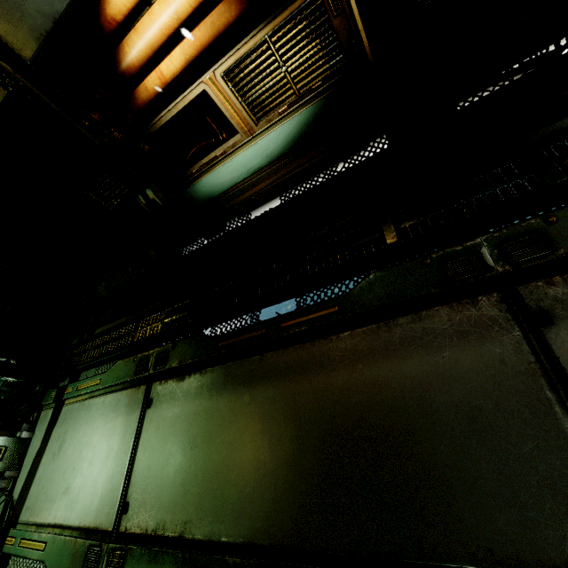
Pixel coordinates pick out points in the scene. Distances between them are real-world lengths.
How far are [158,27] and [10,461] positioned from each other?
6.05 metres

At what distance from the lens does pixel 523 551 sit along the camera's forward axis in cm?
130

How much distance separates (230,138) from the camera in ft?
13.4

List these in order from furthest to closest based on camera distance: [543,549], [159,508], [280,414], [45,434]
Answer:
[45,434] → [159,508] → [280,414] → [543,549]

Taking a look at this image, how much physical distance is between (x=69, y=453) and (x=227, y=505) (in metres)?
2.77

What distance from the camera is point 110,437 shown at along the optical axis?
3.33m

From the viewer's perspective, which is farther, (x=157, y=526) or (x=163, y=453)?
(x=163, y=453)

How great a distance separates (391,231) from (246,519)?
8.26 ft

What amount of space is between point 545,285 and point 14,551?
5.77m

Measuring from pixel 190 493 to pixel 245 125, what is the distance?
413cm

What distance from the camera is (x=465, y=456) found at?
1.56 meters

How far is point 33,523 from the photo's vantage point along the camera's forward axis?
3.37 meters

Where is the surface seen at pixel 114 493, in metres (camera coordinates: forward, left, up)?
(2.87, 1.72, -2.12)

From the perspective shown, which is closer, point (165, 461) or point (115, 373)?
point (165, 461)

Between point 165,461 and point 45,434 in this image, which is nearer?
point 165,461

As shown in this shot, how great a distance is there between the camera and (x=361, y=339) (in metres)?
2.20

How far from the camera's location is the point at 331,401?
2102 millimetres

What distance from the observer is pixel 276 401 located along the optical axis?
2.35 meters

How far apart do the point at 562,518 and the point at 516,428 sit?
370 millimetres

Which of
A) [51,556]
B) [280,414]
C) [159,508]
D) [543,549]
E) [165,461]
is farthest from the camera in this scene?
[51,556]

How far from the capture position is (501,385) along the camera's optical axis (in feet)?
5.30

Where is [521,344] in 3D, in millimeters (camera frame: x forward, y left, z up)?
(1651, -1380, -353)

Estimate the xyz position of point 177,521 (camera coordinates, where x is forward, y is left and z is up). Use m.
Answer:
(2.34, 0.88, -1.96)
